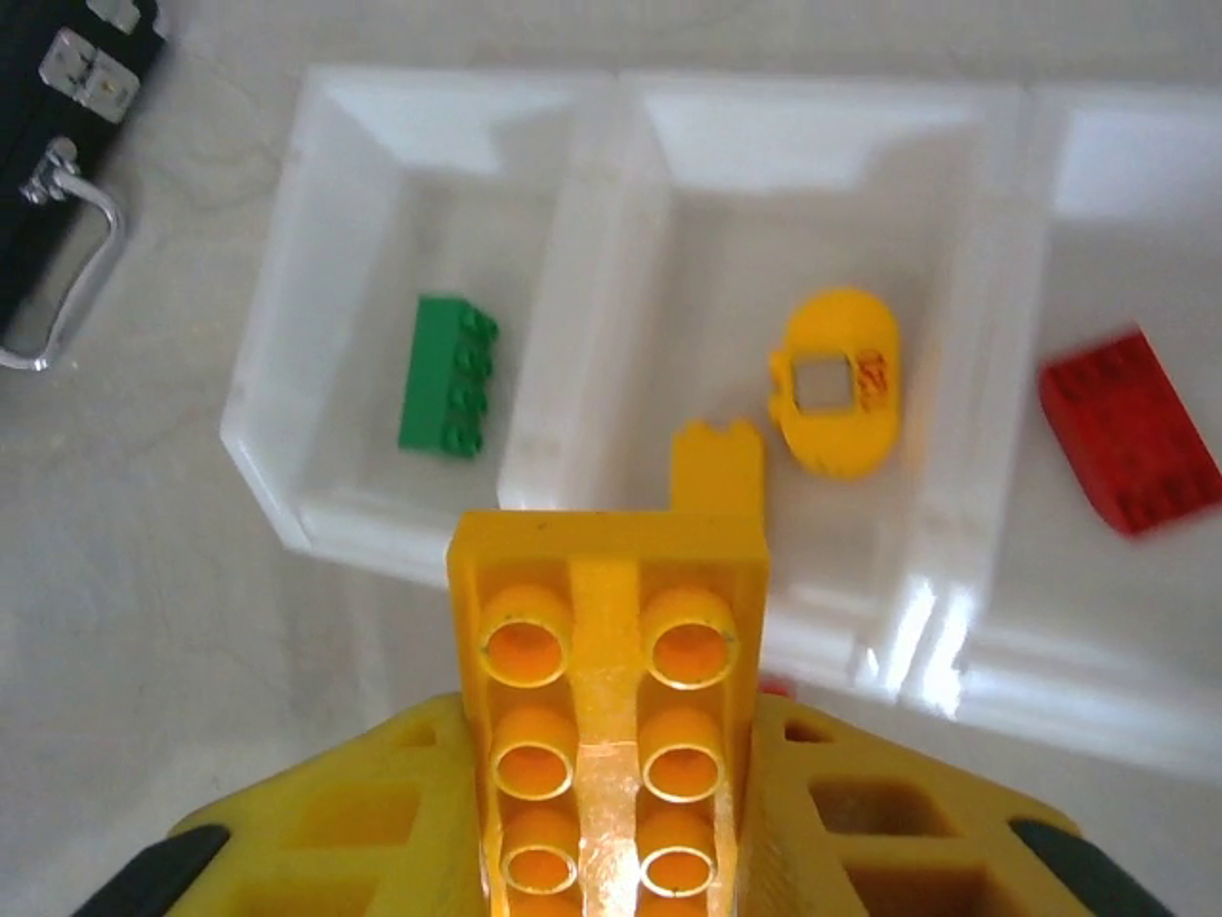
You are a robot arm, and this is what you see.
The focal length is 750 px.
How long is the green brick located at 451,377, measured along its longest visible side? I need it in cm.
6.2 centimeters.
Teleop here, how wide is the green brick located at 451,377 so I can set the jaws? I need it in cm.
3.4 centimeters.
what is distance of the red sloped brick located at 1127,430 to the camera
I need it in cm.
24.0 centimeters.
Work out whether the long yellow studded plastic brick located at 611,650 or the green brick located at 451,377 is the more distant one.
The green brick.
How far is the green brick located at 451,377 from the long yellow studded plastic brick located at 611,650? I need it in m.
0.233 meters.
